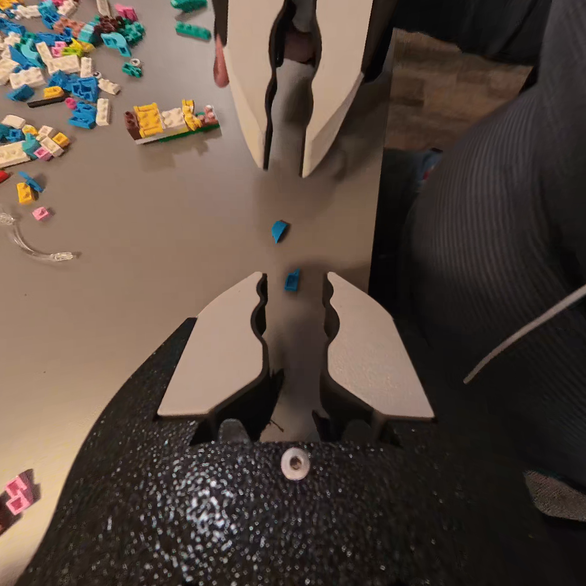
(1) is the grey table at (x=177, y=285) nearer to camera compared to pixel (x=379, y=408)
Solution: no
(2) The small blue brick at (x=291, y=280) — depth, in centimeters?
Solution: It's about 16.0 cm away.
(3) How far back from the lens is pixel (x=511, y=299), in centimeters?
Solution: It's 14.6 cm away.
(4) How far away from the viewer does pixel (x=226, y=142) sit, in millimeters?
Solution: Looks like 193 mm.
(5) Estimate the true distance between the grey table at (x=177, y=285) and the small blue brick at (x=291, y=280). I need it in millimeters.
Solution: Approximately 75 mm.
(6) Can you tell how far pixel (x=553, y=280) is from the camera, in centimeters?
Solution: About 12.8 cm from the camera.
